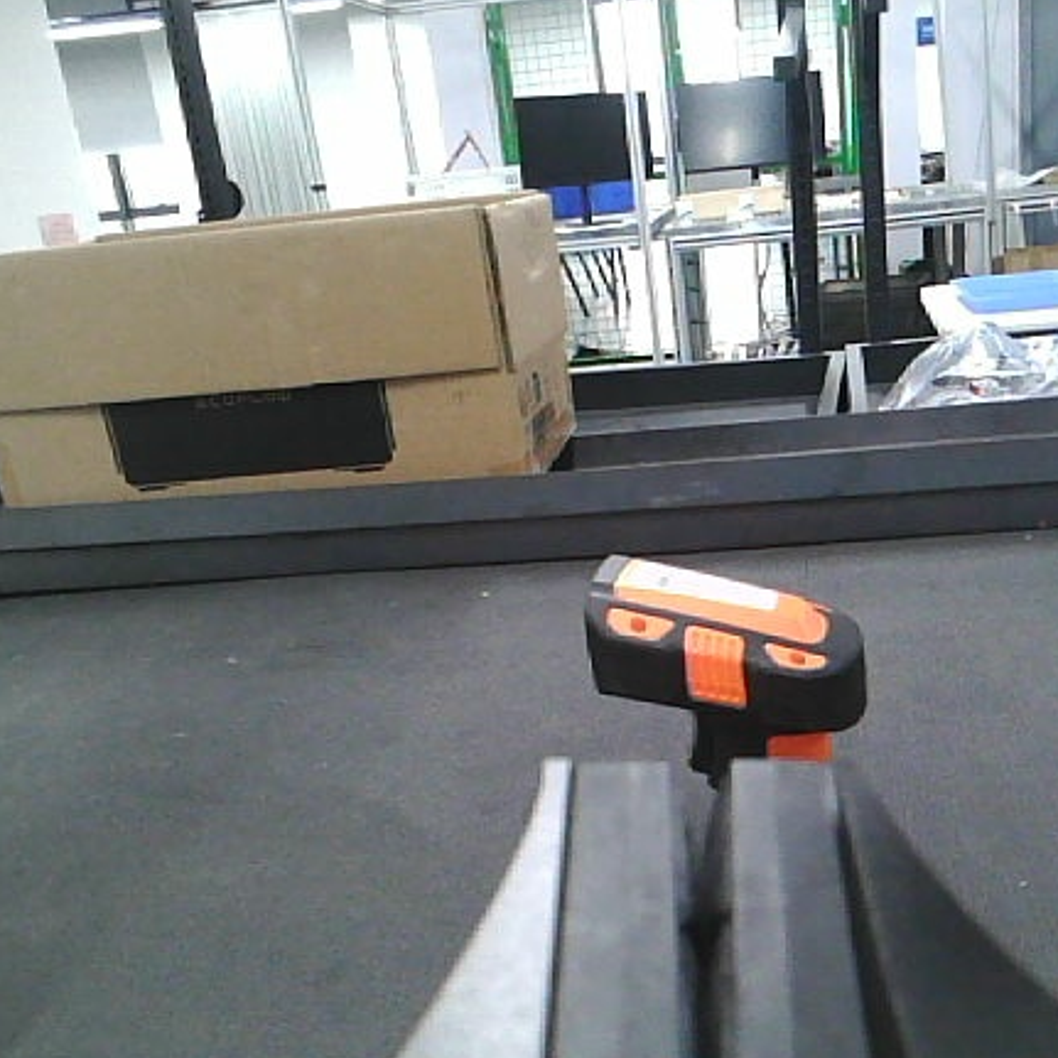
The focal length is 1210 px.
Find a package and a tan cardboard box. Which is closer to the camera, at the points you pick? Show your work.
Package: at (980, 364), depth ≈ 169.8 cm
Tan cardboard box: at (381, 344), depth ≈ 101.9 cm
Depths: 101.9 < 169.8
Closer to the camera: tan cardboard box
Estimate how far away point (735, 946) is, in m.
0.087
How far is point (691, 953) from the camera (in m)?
0.087
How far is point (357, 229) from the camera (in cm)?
98.6
